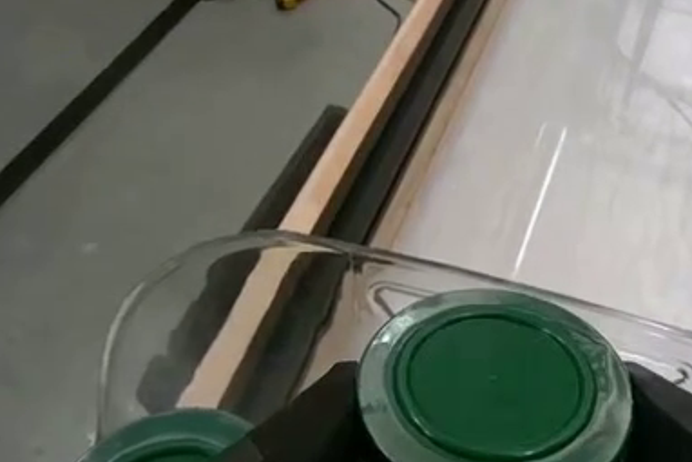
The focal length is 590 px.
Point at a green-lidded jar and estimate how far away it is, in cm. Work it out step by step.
Location: (493, 379)
Endpoints: (365, 420), (629, 420)
Size in pixels = 629 - 365 = 264 px
Actual size ≈ 3.9 cm
Distance = focal length · actual size / size in pixels = 590 · 3.9 / 264 = 8.7 cm
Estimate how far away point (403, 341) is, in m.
0.094
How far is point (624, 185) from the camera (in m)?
0.287
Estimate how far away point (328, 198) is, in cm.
25.9
